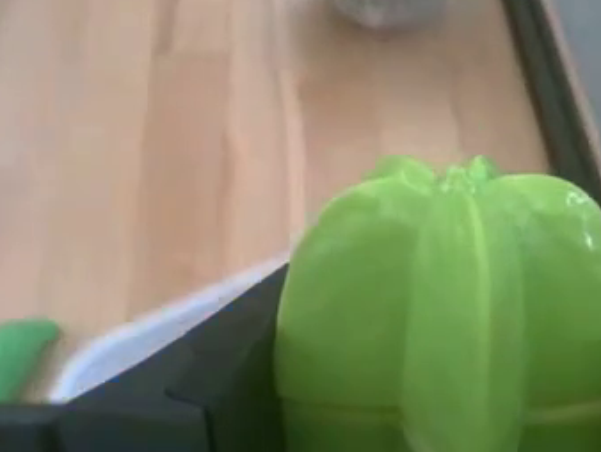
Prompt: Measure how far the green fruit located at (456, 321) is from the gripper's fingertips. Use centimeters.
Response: 3.7

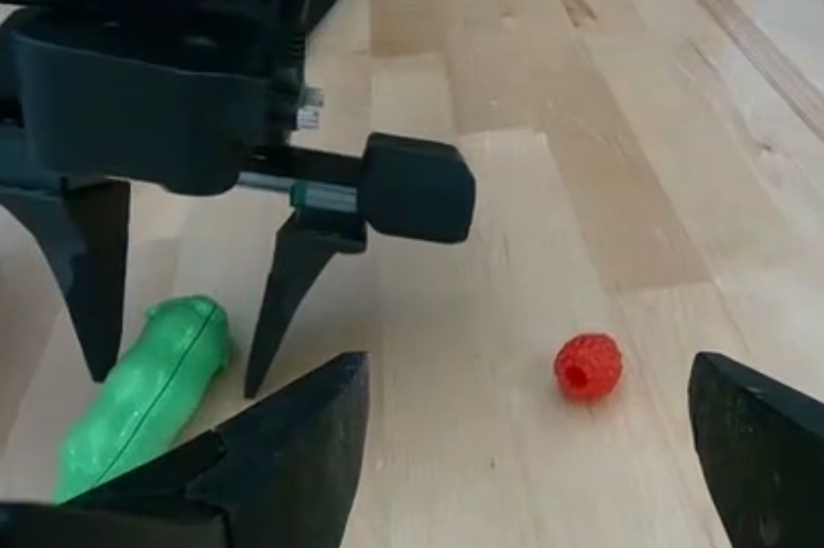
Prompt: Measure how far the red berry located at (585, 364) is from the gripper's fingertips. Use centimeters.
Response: 12.3

